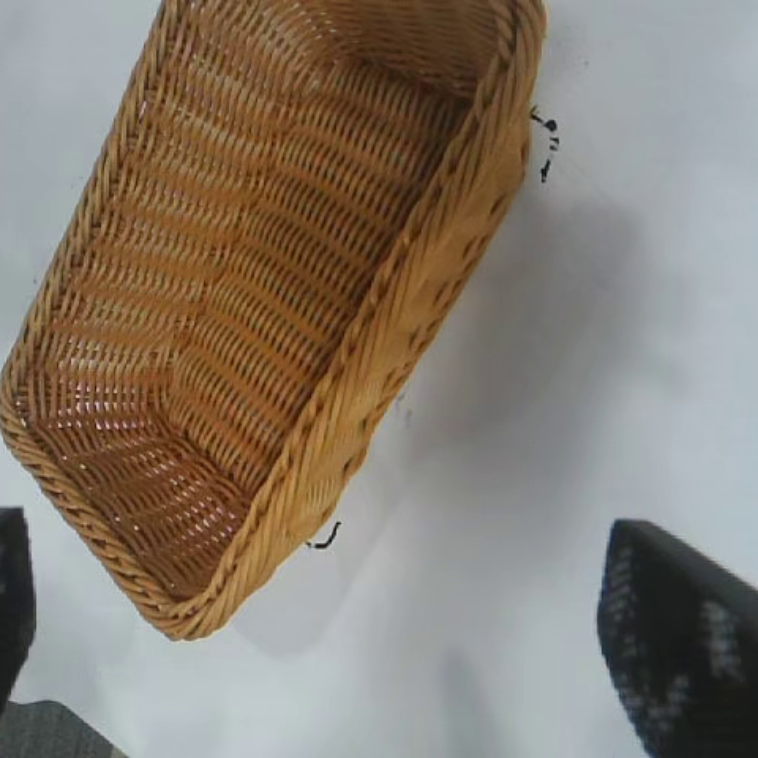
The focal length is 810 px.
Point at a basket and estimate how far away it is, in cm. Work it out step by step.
Position in the image: (305, 180)
Edges: (81, 199), (424, 349)
Apparent size = √((424 − 81)² + (349 − 199)²) = 374 px
True size ≈ 17.6 cm
Depth = focal length × true size / apparent size = 810 × 17.6 / 374 = 38.1 cm
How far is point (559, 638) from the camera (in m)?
0.315
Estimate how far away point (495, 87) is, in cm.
26.8
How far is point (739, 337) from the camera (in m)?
0.293
